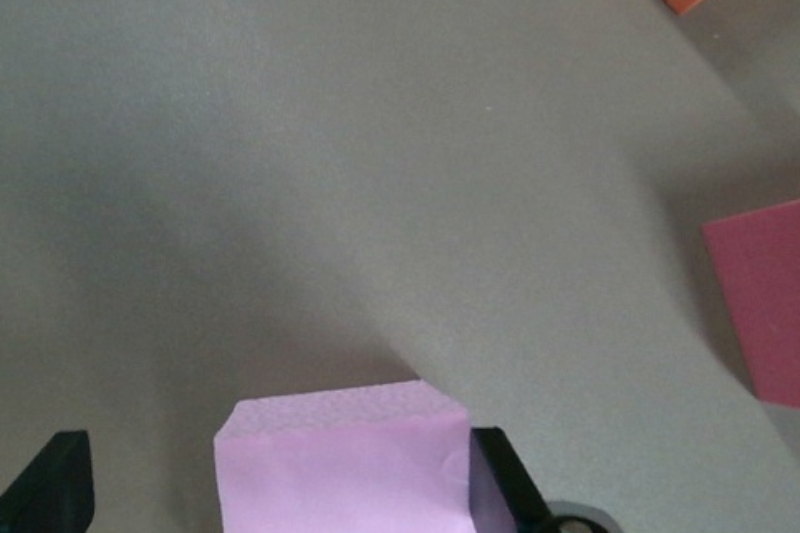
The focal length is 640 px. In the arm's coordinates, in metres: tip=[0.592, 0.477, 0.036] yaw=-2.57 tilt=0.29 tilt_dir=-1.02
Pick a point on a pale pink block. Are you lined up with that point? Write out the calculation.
Pale pink block: at (343, 484)
Spot straight below the gripper: (281, 439)
Offset right in the image ≈ 0.015 m
Offset up in the image ≈ -0.006 m
Image right, in the arm's axes = (cos(yaw), sin(yaw)) = (cos(-2.57), sin(-2.57)) = (-0.841, -0.541)
Image up, in the arm's axes = (-sin(yaw), cos(yaw)) = (0.541, -0.841)
Move = offset right · image right + offset up · image up = 0.015 · (-0.841, -0.541) + (-0.006) · (0.541, -0.841) = (-0.016, -0.003) m
Target = tip + move = (0.592, 0.477) + (-0.016, -0.003) = (0.576, 0.474) m
Distance to move = √((-0.016)² + (-0.003)²) = 0.016 m
Lined up (within 0.02 m)? 0.016 < 0.02, so yes
